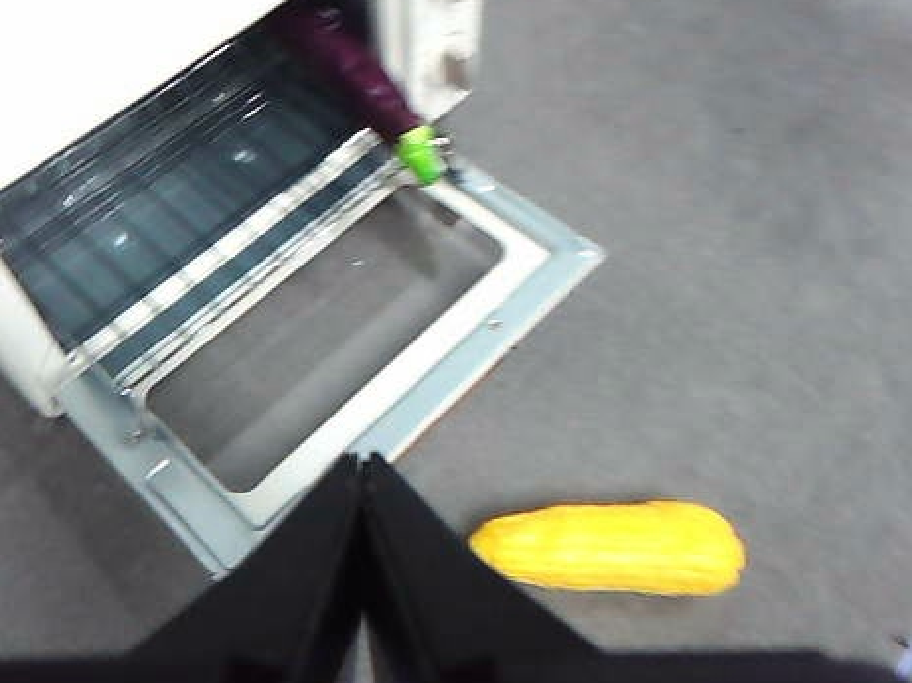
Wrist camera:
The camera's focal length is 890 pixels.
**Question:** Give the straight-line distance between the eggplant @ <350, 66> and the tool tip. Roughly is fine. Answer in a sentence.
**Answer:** Measured at the fingertips, my distance to the eggplant @ <350, 66> is 43 cm.

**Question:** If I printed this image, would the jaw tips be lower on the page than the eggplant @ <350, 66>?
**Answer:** Yes.

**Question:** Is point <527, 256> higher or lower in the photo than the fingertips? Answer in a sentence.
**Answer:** Point <527, 256> is higher in the photo.

